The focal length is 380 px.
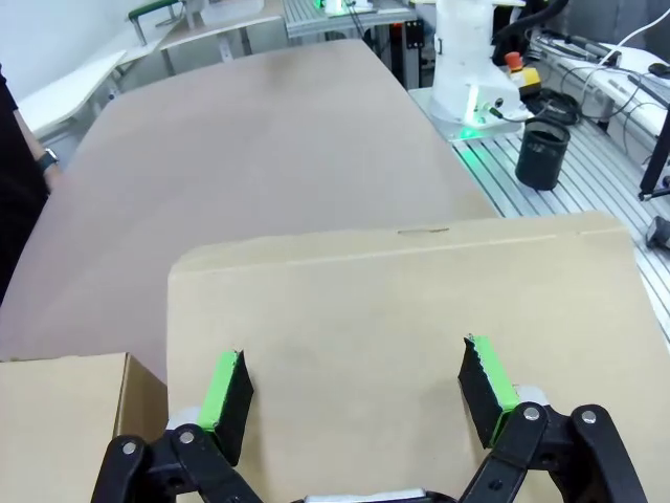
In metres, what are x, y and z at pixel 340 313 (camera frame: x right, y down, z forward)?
(0.003, 0.025, 0.165)

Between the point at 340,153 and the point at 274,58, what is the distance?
15.95 inches

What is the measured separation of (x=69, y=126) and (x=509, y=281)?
1.293m

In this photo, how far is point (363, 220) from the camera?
1.205 ft

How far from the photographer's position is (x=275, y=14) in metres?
1.362

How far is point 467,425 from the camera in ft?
0.436

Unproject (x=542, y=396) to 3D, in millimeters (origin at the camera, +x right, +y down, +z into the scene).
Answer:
(61, 41, 94)

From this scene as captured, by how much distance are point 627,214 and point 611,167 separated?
5.56 inches

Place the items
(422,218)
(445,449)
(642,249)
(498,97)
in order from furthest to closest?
(498,97) > (642,249) > (422,218) > (445,449)

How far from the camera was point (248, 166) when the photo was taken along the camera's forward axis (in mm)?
451

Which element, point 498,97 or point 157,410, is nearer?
point 157,410

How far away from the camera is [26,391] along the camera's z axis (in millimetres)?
175

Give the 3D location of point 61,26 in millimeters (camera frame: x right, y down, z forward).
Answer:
(-1910, -1608, 1785)

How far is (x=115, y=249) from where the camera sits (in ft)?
1.256

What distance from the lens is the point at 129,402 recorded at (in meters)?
0.176

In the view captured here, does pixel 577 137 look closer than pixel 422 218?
No

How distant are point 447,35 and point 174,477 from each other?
743 millimetres

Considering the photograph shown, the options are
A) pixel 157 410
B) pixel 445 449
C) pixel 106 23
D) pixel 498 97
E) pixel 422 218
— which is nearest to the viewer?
pixel 445 449

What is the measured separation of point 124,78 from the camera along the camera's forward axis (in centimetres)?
149.8

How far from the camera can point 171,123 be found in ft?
1.855

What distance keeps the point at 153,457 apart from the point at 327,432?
0.071 meters

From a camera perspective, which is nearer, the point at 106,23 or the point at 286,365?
the point at 286,365

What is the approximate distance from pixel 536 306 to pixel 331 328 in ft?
0.319
